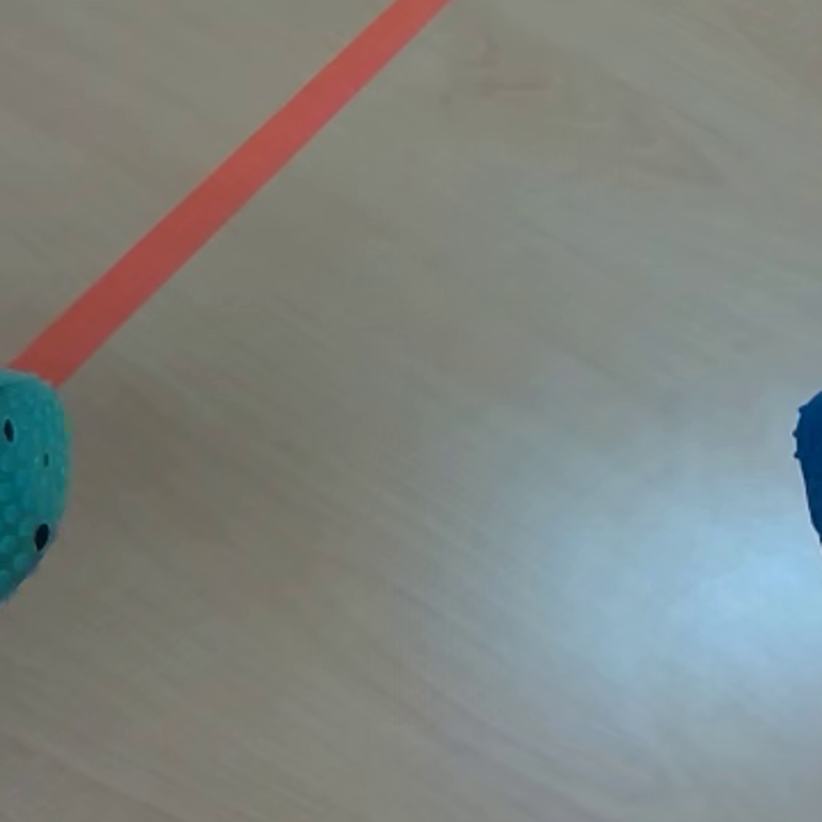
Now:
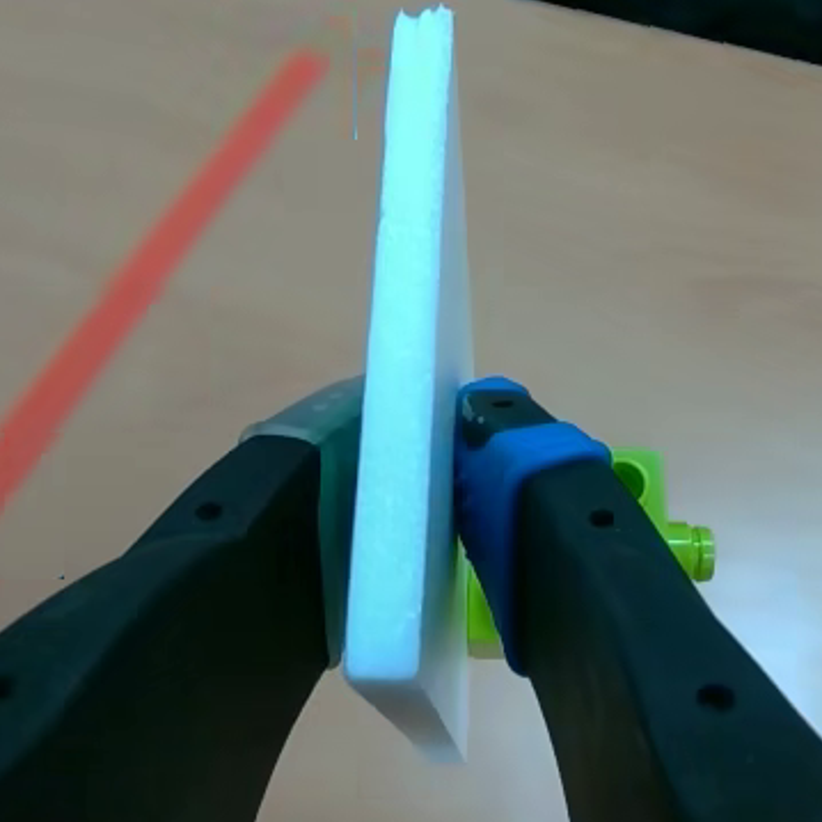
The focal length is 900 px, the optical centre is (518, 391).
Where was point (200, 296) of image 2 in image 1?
[489, 11]
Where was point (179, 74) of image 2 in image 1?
out of view
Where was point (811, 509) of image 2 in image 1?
out of view
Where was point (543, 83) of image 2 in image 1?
out of view
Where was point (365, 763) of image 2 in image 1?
[579, 368]
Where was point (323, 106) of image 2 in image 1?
out of view
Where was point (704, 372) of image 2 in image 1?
out of view
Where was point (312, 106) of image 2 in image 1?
out of view
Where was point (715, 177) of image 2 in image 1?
out of view
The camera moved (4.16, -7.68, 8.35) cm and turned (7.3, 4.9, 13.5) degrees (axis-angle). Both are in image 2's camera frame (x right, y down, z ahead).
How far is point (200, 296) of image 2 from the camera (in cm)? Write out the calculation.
Match in image 1: (489, 11)
Lens distortion: small
Corrected for the turn = (489, 11) rotated by (-7.3, -4.9, -13.5) degrees = (343, 161)
Shift in x = 343 - 200 = 143 px
Pixels from centre = 343 - 518 = -175 px
Depth = (focal length * move right - pixels from centre * move ahead) / shift = (900 * 4.16 - (-175) * 8.35) / 143 = (3744 - (-1461.25)) / 143 = 5205.25 / 143 = 36.4 cm
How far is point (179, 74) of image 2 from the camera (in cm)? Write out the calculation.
Match in image 1: out of view, so can't triangulate
Depth: about 45.6 cm
